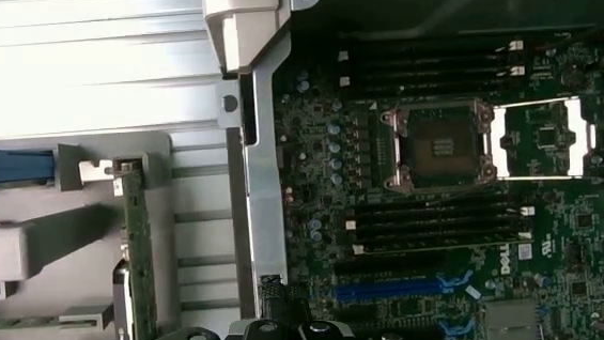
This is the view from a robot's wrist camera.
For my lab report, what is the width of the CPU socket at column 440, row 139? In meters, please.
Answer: 0.082 m.
